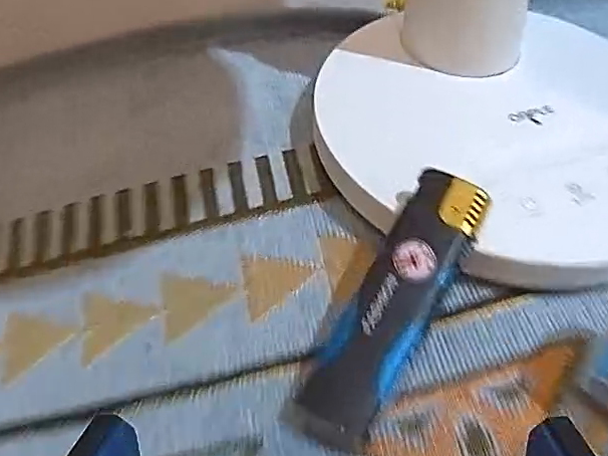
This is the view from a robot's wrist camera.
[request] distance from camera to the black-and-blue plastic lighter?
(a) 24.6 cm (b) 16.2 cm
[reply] b
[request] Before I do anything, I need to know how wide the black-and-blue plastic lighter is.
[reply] 2.1 cm.
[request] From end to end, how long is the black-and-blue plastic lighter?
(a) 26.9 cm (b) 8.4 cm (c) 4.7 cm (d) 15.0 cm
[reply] b
